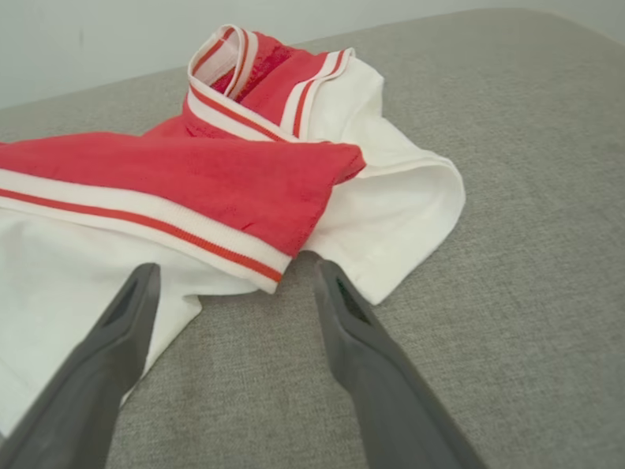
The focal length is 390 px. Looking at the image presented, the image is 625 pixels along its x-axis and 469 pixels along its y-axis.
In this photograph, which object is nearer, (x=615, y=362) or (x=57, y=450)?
(x=57, y=450)

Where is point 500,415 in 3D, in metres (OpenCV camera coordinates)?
(0.061, 0.059, 0.131)

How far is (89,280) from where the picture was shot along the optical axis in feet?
0.47

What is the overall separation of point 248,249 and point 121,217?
4.9 centimetres

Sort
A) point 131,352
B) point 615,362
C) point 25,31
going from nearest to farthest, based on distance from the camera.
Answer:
point 131,352 < point 615,362 < point 25,31

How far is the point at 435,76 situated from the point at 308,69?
0.315 ft

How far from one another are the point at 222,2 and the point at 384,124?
35.6cm

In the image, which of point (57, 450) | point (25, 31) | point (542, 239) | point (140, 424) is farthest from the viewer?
point (25, 31)

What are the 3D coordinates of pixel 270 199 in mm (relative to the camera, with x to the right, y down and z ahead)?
(-16, -13, 147)

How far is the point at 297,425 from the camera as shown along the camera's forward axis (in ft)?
0.41

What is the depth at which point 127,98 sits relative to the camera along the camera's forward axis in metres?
0.29

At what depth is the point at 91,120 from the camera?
0.864 ft

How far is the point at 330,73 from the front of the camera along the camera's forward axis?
0.766 feet

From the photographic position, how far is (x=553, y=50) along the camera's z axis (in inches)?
12.36

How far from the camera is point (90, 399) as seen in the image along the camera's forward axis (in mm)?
63

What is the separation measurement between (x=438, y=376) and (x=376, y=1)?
497 mm

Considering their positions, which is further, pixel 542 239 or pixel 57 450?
pixel 542 239

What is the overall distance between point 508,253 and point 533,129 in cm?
9.7

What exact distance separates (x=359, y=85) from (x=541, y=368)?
0.549ft

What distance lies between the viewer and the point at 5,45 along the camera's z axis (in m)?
0.42

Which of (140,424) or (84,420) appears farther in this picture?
(140,424)

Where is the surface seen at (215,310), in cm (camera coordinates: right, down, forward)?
(-3.9, 3.1, 15.2)

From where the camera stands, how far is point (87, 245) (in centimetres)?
13.6
